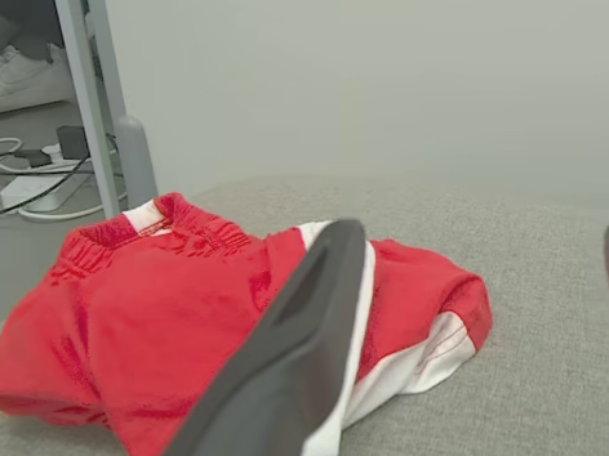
Measured from the camera, is pixel column 586, row 370 farther than pixel column 54, row 53? True or false? false
Let me check the distance from pixel column 54, row 53 to pixel column 114, row 241. 1.347 m
camera to pixel column 109, row 103 distance pls 0.972 m
Tell me the distance from the viewpoint to pixel column 127, row 165. 0.989 m
Please give distance of pixel column 438, row 390 from pixel column 586, row 370. 0.067 m
Measure how much further back pixel column 114, row 241 is relative to pixel column 438, row 390. 0.149 m
